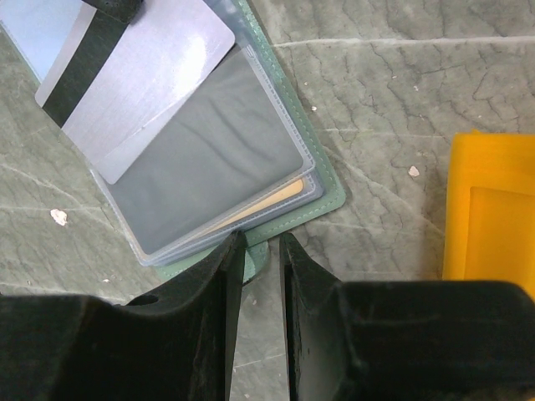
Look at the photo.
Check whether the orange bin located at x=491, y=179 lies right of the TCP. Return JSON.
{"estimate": true}

